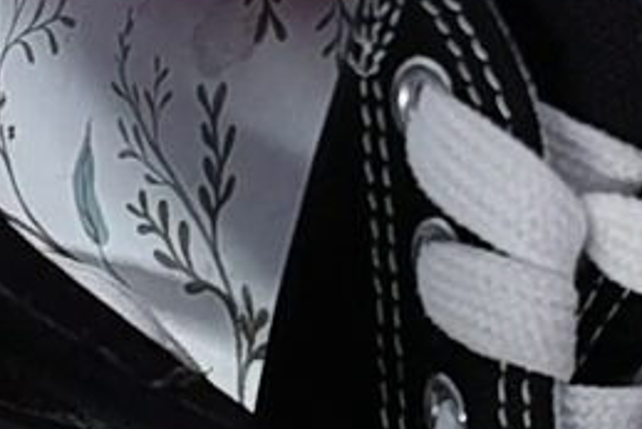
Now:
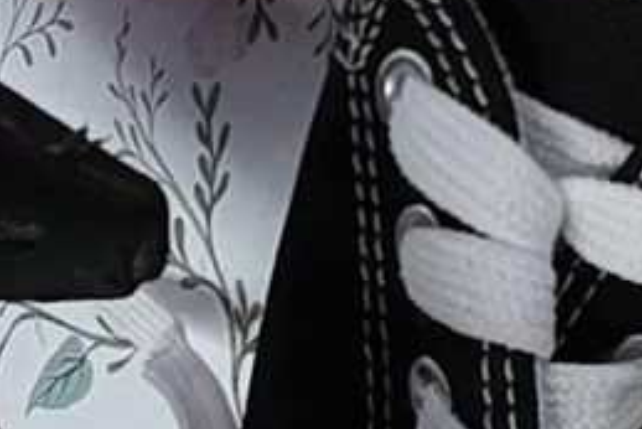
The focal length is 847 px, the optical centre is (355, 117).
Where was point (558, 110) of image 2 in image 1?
[583, 122]
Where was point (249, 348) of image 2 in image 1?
[256, 355]
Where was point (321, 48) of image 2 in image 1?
[330, 49]
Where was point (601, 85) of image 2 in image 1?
[628, 98]
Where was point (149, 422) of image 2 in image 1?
out of view
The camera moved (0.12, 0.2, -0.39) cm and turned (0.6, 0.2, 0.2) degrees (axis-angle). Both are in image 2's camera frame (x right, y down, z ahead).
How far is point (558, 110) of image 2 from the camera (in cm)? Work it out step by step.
Match in image 1: (583, 122)
Lens distortion: small
Without the rotation = (583, 122) rotated by (-0.6, -0.2, -0.2) degrees = (580, 130)
Shift in x = 580 - 558 = 22 px
Pixels from centre = 580 - 355 = 225 px
Depth = (focal length · move right - pixels from centre · move ahead) / shift = (847 · 0.12 - 225 · (-0.39)) / 22 = (101.64 - (-87.75)) / 22 = 189.39 / 22 = 8.6 cm
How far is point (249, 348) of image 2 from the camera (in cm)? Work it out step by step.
Match in image 1: (256, 355)
Lens distortion: too large to triangulate
Estimated depth ≈ 15.0 cm
